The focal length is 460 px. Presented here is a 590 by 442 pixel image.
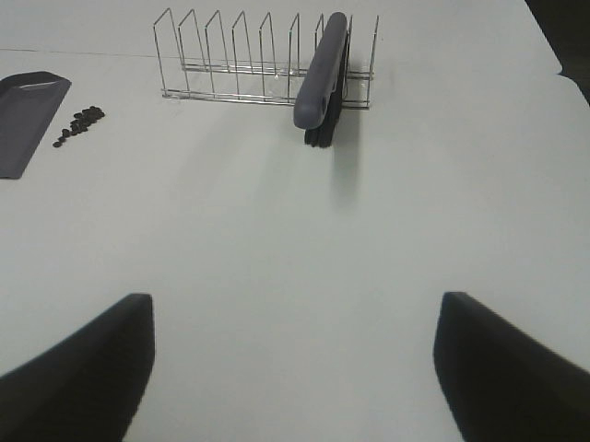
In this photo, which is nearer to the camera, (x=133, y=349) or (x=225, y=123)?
(x=133, y=349)

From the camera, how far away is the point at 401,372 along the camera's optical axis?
0.375 m

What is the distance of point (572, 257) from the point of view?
0.455m

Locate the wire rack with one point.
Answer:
(258, 61)

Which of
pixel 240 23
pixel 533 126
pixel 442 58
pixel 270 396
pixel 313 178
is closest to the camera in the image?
pixel 270 396

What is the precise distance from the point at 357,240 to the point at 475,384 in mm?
372

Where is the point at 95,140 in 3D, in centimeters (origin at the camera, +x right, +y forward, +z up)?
(-25.4, 59.0, 8.2)

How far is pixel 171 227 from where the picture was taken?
1.589ft

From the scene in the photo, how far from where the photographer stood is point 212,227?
484 millimetres

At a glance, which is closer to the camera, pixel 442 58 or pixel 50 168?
pixel 50 168

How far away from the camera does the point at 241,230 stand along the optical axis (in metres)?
0.482

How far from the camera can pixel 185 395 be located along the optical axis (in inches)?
14.30

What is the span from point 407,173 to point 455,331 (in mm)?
450

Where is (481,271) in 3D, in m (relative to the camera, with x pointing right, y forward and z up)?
(0.178, 0.444, -0.063)

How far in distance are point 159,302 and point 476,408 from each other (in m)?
0.362

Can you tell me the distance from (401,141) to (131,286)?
36.3cm

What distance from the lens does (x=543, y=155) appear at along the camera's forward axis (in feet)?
1.850

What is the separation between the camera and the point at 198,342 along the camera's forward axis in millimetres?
394

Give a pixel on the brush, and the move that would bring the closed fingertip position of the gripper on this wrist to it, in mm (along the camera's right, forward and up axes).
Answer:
[324,78], offset (28, 328, 154)
